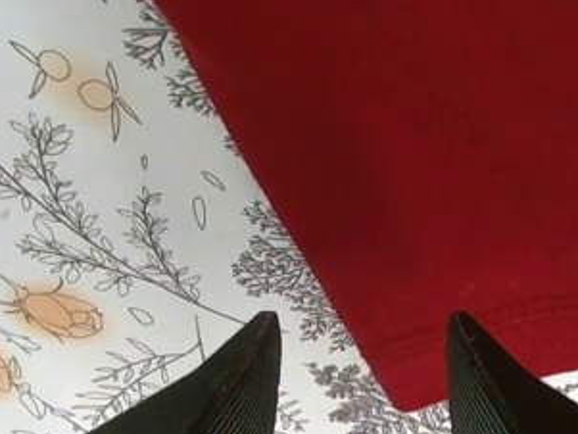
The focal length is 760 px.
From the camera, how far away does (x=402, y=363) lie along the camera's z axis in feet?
0.61

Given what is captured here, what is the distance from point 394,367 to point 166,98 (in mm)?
87

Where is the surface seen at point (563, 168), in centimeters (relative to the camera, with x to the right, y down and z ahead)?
(5.4, -1.0, 14.5)

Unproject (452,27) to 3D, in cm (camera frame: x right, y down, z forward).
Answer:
(2.8, -3.3, 12.9)

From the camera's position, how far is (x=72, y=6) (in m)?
0.14

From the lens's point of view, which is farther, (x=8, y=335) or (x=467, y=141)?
(x=8, y=335)

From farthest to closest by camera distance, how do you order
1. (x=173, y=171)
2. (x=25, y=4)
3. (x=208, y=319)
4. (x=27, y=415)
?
(x=27, y=415) → (x=208, y=319) → (x=173, y=171) → (x=25, y=4)

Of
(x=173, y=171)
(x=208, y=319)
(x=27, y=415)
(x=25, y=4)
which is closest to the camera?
(x=25, y=4)

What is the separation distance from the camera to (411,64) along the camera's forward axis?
134 millimetres

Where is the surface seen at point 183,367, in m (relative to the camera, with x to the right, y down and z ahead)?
(-0.027, 0.039, 0.201)

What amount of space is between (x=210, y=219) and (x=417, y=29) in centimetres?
6.3

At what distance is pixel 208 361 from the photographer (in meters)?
0.11

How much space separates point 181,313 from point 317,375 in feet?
0.13

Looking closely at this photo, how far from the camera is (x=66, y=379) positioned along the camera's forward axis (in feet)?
0.69

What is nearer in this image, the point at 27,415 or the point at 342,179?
the point at 342,179

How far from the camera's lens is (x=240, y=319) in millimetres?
187

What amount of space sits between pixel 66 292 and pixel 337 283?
0.215ft

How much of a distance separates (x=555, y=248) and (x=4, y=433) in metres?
0.17

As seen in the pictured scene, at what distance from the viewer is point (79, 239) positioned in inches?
6.82

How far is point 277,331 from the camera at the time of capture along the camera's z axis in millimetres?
146

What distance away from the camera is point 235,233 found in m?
0.17

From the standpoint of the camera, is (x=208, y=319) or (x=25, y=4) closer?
(x=25, y=4)
